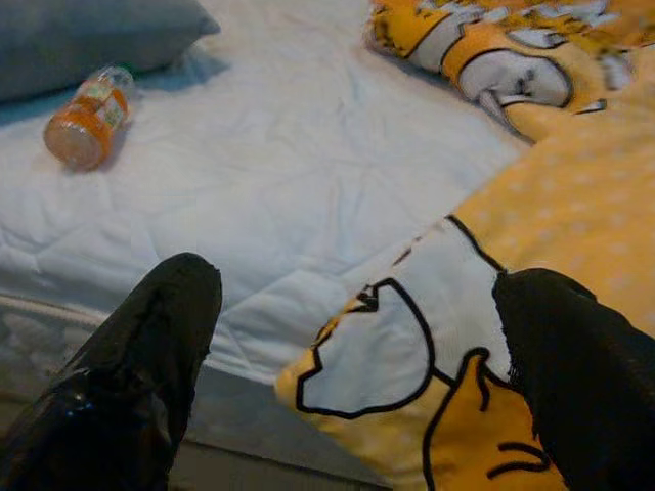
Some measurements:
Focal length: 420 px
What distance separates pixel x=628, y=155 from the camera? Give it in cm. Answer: 33.7
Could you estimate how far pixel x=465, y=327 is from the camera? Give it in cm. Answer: 30.2
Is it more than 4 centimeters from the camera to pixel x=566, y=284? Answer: yep
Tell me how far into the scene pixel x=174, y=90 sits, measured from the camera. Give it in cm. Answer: 56.6
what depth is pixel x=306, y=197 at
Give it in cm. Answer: 39.1
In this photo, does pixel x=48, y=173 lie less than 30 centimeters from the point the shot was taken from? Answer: nope
